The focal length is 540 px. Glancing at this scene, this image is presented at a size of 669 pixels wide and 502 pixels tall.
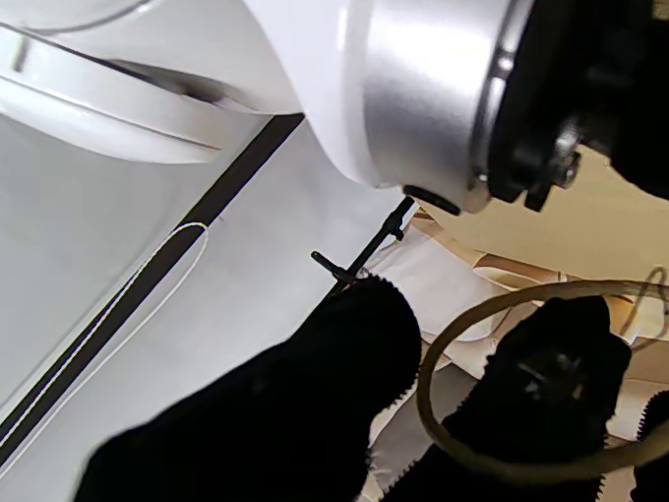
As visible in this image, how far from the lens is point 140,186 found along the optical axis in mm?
989

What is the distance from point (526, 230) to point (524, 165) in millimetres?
532

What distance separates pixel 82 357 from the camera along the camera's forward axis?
102.8 cm

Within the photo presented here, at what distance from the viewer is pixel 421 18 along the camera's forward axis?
0.09m

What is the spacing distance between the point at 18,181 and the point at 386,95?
36.21 inches

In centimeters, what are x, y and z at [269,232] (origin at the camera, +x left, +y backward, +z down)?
(11.8, -112.3, -3.4)

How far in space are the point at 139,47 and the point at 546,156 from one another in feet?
0.28

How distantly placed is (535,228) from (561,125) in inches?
20.10

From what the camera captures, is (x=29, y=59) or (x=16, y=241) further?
(x=16, y=241)

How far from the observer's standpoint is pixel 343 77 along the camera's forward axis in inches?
3.91

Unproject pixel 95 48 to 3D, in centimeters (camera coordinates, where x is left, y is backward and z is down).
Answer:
(4.6, -12.3, -4.0)

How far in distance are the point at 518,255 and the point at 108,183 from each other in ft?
2.17

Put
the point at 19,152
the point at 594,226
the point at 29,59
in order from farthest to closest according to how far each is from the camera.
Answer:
the point at 19,152, the point at 594,226, the point at 29,59

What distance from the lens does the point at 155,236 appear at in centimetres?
103.0

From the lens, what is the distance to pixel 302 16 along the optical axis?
3.80 inches

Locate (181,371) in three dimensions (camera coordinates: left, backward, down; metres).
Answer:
(0.280, -1.101, 0.232)

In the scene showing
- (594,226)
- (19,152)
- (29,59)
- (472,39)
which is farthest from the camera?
(19,152)

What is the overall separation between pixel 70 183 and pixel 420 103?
36.66 inches

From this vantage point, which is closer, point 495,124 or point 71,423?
point 495,124

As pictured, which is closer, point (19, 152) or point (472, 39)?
point (472, 39)

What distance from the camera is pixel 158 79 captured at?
138mm

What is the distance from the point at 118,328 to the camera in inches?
41.11

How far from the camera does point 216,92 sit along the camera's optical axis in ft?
0.48
